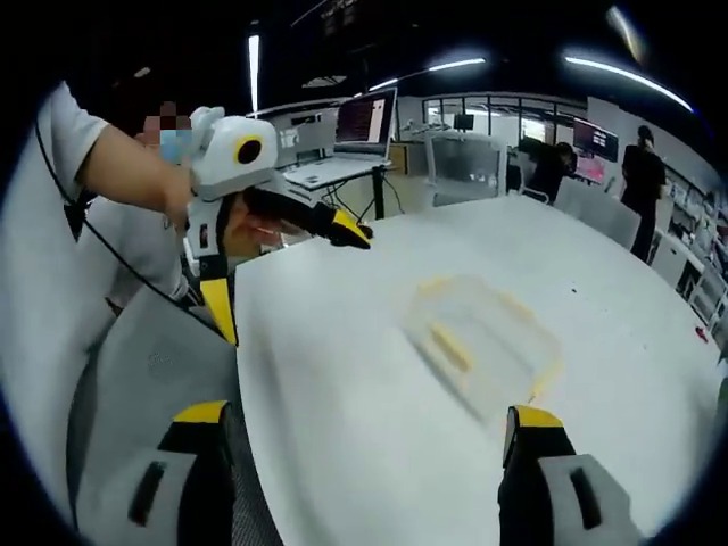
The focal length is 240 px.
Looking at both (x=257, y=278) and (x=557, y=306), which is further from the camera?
(x=257, y=278)

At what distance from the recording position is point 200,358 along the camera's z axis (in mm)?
263

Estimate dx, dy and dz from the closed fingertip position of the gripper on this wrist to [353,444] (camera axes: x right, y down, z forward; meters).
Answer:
(-0.024, 0.103, 0.081)

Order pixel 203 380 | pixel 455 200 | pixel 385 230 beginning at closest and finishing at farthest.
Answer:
pixel 203 380 < pixel 385 230 < pixel 455 200

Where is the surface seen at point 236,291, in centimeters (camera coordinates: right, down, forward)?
(-26.8, 0.4, 44.6)

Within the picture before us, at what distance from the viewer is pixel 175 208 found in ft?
0.600

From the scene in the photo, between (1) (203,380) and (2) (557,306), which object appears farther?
(2) (557,306)

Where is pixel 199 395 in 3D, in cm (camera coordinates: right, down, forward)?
(-20.5, 13.1, 22.3)

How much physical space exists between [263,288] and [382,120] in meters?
0.587

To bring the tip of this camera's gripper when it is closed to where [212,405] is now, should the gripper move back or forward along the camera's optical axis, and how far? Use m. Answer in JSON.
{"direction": "back", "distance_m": 0.041}

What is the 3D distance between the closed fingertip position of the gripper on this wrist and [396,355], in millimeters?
173

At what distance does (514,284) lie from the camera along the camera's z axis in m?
0.378

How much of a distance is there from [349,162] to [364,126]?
13.8cm

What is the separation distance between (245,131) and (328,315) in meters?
0.282

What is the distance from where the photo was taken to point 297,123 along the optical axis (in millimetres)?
4291

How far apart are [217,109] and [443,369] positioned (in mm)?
371

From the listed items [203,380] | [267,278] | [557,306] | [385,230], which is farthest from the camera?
[385,230]

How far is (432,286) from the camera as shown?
0.399m

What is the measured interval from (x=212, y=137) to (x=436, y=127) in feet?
19.385

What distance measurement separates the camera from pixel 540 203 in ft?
2.578

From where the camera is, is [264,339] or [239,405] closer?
[239,405]

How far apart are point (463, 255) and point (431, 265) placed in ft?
0.281

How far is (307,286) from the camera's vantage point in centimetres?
43.6

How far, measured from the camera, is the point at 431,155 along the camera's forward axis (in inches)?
47.59

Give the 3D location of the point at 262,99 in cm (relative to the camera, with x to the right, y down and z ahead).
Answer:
(-233.9, -431.8, 376.0)

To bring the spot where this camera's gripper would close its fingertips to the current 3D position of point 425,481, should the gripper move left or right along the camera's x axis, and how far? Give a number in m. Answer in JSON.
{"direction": "right", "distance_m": 0.046}

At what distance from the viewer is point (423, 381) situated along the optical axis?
26.1 cm
